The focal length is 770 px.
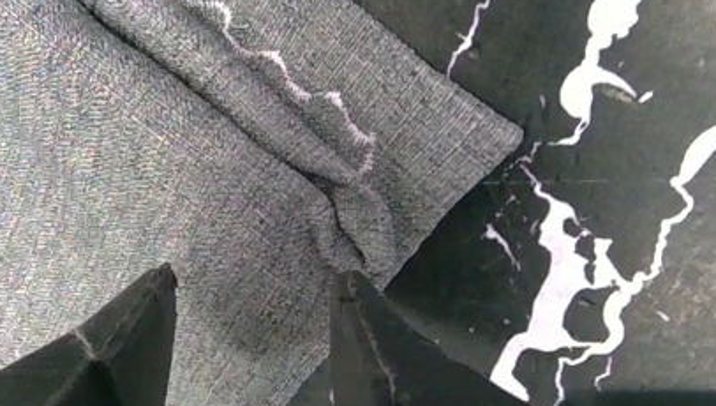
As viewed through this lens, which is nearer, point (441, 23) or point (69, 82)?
point (441, 23)

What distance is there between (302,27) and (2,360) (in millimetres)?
137

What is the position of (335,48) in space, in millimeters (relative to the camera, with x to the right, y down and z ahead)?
(-5, -33, 164)

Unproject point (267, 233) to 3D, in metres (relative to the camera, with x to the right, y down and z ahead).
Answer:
(-0.022, 0.007, 0.180)

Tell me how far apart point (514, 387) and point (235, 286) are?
70mm

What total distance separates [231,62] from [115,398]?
92 mm

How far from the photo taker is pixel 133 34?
0.174 metres

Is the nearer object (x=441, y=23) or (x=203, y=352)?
(x=441, y=23)

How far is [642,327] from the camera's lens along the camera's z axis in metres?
0.166

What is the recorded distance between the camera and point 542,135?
0.159 meters

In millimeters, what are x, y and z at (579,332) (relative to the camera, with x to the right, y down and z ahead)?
(47, 28, 170)

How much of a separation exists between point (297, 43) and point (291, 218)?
40 mm

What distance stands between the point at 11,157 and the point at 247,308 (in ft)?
0.245

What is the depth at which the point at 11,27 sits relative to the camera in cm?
18.0

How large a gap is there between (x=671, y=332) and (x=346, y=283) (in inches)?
2.90

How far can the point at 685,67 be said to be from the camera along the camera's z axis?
0.486 feet

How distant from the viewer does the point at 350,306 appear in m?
0.121

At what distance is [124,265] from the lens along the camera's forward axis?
196 mm

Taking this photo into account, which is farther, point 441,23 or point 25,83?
point 25,83

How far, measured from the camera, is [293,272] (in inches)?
7.16

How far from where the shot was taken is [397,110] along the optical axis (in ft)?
0.538
